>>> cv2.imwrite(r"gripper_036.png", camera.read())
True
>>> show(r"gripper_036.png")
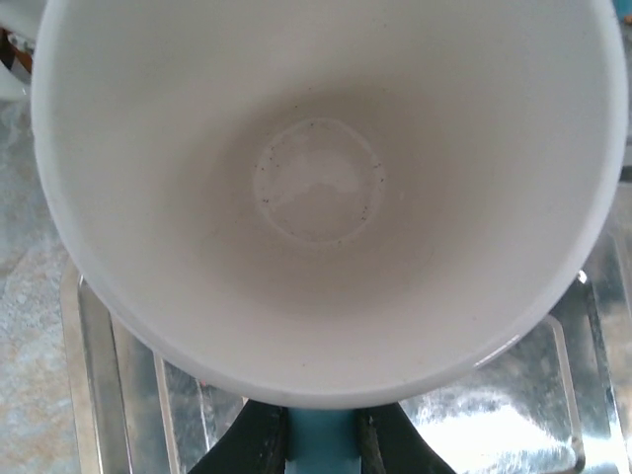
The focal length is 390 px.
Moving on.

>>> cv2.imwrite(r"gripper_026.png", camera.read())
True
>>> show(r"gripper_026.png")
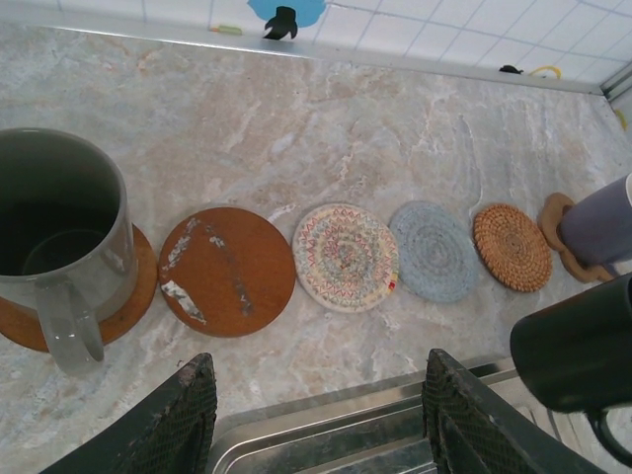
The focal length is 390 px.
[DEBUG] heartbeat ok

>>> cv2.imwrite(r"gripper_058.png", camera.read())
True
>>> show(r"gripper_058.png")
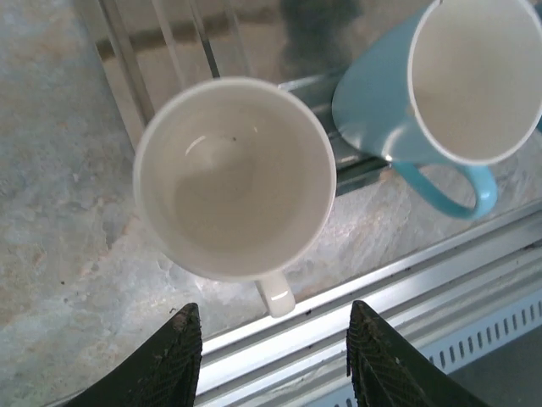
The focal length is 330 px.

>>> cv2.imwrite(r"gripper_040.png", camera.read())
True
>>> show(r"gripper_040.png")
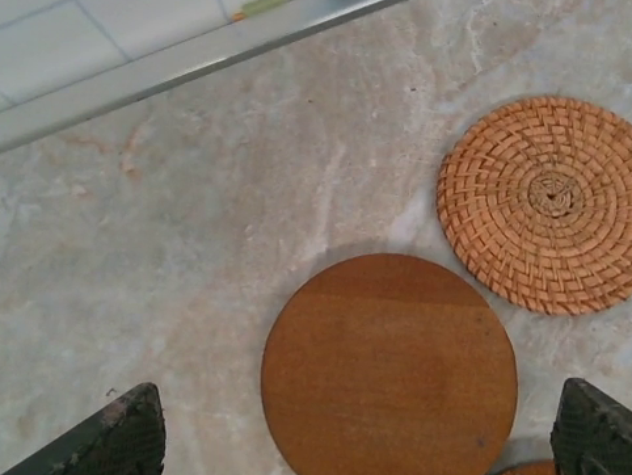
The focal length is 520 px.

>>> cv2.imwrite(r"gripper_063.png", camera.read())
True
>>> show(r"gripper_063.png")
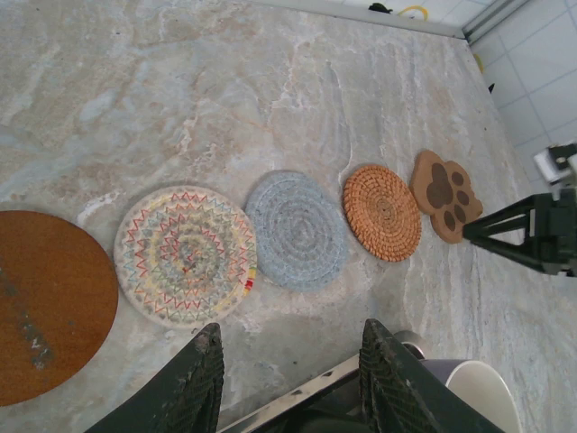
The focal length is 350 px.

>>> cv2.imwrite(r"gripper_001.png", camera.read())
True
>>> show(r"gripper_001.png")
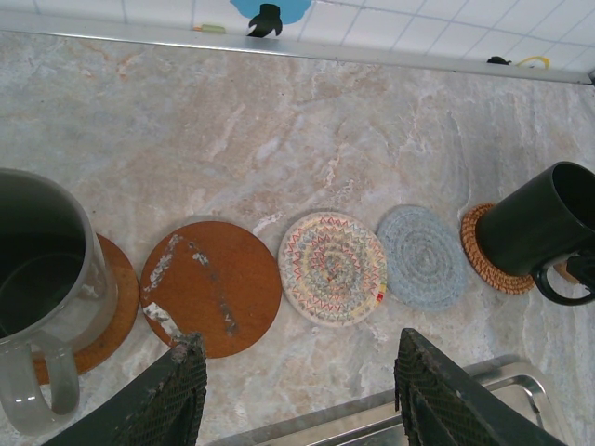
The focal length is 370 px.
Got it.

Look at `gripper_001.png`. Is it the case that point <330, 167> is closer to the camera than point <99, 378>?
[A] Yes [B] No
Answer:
B
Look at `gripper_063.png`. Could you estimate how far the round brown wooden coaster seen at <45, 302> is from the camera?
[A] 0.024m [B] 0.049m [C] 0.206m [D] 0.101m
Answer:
C
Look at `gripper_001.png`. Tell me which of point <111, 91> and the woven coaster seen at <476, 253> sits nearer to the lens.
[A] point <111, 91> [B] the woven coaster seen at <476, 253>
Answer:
A
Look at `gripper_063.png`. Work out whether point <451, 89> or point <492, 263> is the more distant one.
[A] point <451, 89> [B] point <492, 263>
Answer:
A
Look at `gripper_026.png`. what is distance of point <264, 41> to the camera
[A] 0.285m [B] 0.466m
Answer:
B
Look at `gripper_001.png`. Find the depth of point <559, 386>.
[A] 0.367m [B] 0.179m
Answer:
A
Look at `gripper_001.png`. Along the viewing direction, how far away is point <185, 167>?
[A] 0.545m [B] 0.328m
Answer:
B
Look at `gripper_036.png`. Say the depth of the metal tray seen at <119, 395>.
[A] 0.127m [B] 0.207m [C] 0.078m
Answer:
B
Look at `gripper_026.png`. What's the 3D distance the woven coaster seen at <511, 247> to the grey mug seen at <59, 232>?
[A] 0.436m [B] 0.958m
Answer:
A
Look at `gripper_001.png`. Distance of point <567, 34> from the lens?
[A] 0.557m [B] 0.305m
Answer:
A
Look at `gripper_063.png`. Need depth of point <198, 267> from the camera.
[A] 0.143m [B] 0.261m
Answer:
B
